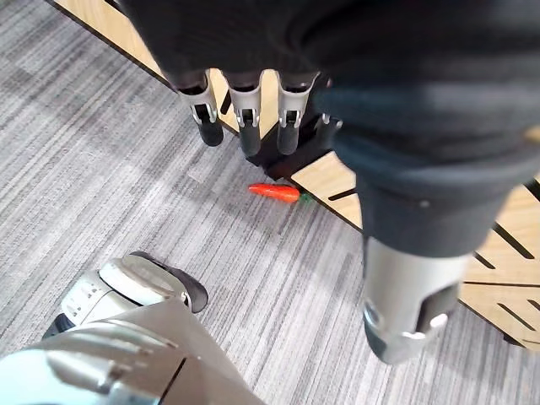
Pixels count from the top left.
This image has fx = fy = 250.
Q1. Depth reading at the point at (229, 22)?
A) 62mm B) 125mm
A1. A) 62mm

Q2. Range to the point at (54, 288)?
A) 194mm B) 320mm C) 529mm D) 117mm
A2. C) 529mm

Q3. Work out how far the point at (372, 303) is from the camera's viewpoint.
A) 50mm B) 92mm
A3. B) 92mm

Q4. Let me know whether the point at (225, 261) is farther from the camera than 400mm.
A) Yes B) No
A4. A) Yes

Q5. I'd like the distance from the camera to the point at (431, 346).
A) 461mm B) 239mm C) 888mm
A5. C) 888mm

Q6. how far away is the point at (305, 233) from the camera in this shot
A) 1354mm B) 786mm
A6. B) 786mm

Q7. What depth would a depth sensor at the camera report for the point at (439, 375)?
A) 195mm B) 878mm C) 414mm
A7. B) 878mm

